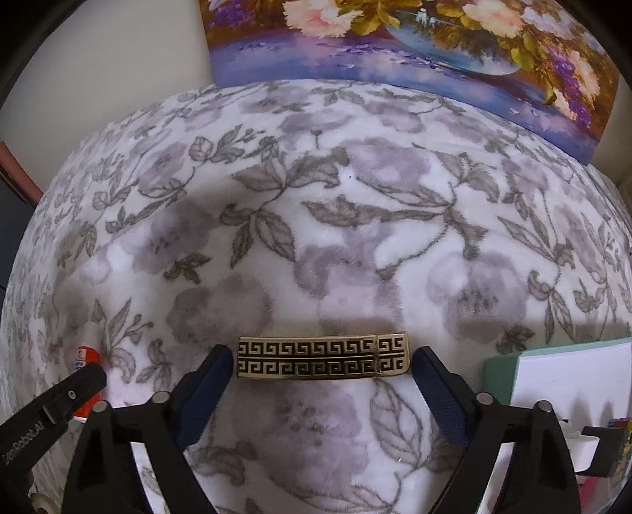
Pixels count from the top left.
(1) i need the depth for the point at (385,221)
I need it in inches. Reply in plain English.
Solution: In camera coordinates, the point at (385,221) has a depth of 5.5 in.
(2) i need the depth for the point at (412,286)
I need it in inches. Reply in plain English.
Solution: In camera coordinates, the point at (412,286) has a depth of 5.0 in.
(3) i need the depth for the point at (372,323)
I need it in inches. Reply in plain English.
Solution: In camera coordinates, the point at (372,323) has a depth of 4.8 in.
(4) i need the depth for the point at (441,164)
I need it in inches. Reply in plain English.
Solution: In camera coordinates, the point at (441,164) has a depth of 5.9 in.
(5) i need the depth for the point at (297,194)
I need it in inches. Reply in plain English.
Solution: In camera coordinates, the point at (297,194) has a depth of 6.0 in.
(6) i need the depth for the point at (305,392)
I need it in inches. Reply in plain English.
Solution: In camera coordinates, the point at (305,392) has a depth of 4.4 in.
